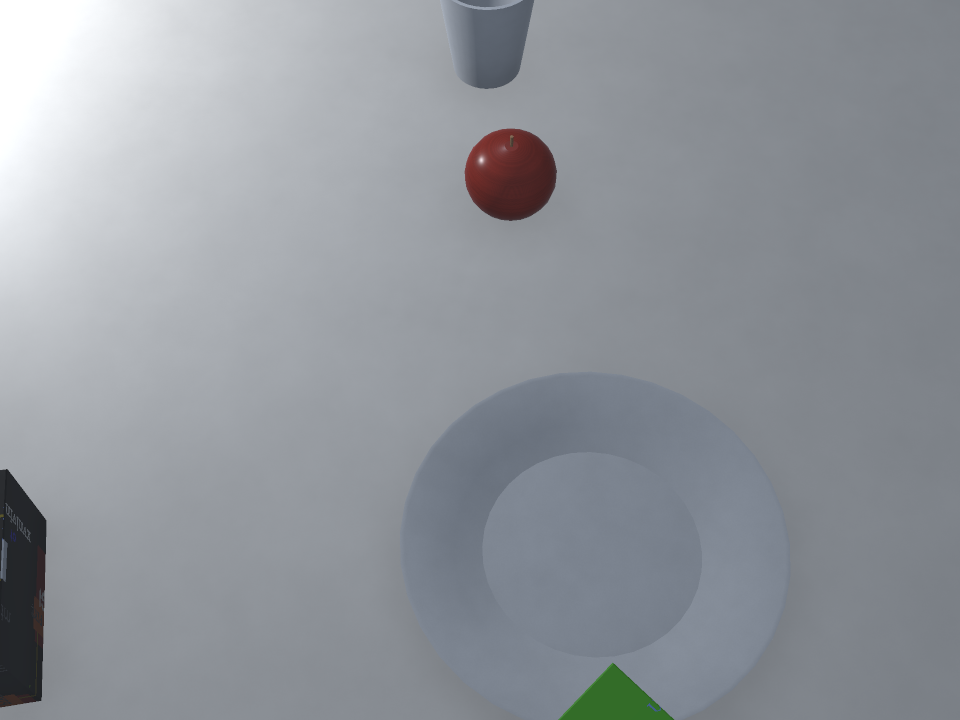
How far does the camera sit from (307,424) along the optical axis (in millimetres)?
836

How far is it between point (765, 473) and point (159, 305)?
45.8cm

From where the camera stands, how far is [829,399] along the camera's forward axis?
84.5 cm

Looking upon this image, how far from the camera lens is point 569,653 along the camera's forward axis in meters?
0.744

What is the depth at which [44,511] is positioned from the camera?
801 millimetres

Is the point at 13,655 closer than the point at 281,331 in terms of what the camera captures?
Yes

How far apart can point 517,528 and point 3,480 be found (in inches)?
12.83

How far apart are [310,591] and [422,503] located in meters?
0.092

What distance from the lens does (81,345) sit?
87.1cm

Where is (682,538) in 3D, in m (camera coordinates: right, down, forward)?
(0.134, 0.118, 0.785)

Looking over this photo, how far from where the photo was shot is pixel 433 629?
28.89 inches

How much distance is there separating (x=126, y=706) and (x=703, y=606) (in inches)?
14.45

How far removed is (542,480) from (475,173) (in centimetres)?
24.3

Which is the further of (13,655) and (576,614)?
(576,614)

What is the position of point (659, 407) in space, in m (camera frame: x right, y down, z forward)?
(0.124, 0.033, 0.820)

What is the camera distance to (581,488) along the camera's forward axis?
2.639 ft

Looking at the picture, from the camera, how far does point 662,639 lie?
2.454ft

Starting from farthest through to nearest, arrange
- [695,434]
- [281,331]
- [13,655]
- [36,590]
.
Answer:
1. [281,331]
2. [695,434]
3. [36,590]
4. [13,655]

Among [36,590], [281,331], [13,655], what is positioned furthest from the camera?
[281,331]

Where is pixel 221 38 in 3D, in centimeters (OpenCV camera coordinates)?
(-22.7, -28.3, 104.0)

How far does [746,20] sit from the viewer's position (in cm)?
105.0

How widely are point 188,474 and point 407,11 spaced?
1.573 ft
